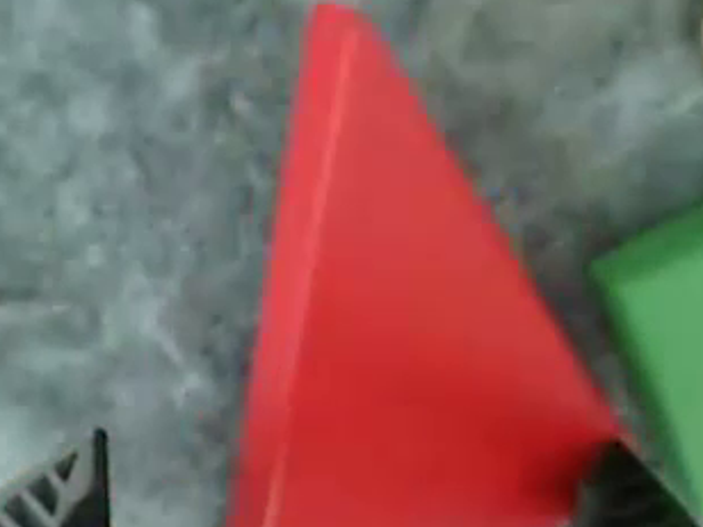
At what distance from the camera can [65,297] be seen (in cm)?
10.8

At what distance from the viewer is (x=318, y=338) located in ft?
0.331

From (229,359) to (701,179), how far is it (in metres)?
0.053

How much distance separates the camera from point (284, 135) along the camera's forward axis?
4.16 inches

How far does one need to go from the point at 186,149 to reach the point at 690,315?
0.055 meters

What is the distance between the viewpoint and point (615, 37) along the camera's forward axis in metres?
0.107

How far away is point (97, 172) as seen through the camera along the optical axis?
0.341 feet

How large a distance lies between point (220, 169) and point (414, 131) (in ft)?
0.068

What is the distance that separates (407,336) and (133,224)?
3.1cm

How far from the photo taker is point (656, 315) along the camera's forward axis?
0.111 meters

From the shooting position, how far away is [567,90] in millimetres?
109

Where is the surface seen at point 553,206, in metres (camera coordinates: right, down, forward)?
(0.021, -0.006, 0.113)

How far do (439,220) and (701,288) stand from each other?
3.0 cm

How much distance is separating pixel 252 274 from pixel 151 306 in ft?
0.038

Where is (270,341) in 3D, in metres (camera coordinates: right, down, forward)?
(-0.008, 0.008, 0.104)

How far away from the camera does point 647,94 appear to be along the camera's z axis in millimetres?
110

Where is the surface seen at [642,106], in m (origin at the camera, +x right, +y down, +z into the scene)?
(0.029, -0.016, 0.110)

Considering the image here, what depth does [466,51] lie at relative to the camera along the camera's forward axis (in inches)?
4.15
